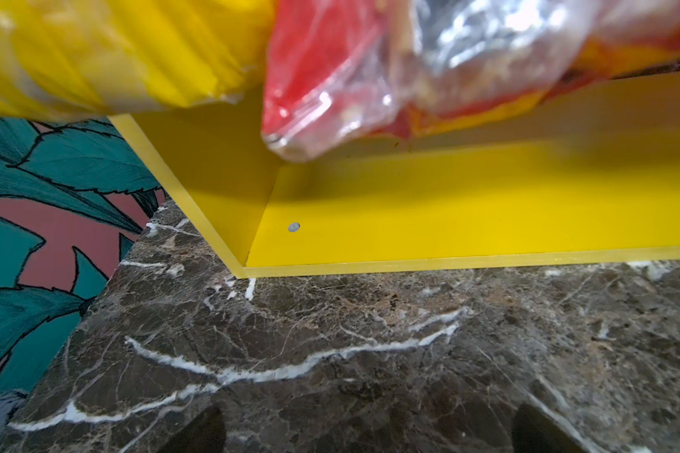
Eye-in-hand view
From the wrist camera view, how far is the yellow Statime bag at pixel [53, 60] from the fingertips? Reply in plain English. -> Straight-line range from the fingertips to the yellow Statime bag: 4.3 inches.
